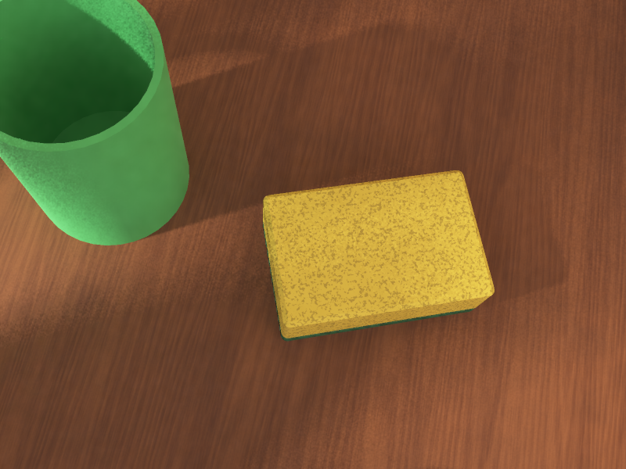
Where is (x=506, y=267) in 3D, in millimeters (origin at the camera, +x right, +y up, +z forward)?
(93, -16, 328)

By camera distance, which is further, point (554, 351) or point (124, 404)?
point (554, 351)

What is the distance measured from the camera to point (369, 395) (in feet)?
0.992

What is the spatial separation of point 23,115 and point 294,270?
5.29 inches

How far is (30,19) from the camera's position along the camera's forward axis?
10.24 inches

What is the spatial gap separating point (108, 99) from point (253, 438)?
0.564 feet

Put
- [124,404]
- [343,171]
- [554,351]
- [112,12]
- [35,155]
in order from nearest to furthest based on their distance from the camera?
[35,155] < [112,12] < [124,404] < [554,351] < [343,171]

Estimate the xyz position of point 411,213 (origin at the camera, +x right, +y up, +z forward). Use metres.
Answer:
(0.043, 0.009, 0.298)

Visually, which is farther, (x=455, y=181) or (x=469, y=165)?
(x=469, y=165)

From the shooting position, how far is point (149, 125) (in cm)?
24.5

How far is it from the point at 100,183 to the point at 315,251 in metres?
0.092

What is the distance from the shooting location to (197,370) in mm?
300

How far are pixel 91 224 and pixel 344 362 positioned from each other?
126 mm

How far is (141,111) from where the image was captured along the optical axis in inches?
9.18

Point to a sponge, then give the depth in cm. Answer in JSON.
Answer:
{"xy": [374, 254], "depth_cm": 29.0}

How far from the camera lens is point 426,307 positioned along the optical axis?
0.290 m

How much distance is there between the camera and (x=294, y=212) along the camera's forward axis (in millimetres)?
294

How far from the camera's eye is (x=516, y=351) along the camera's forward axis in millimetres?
314
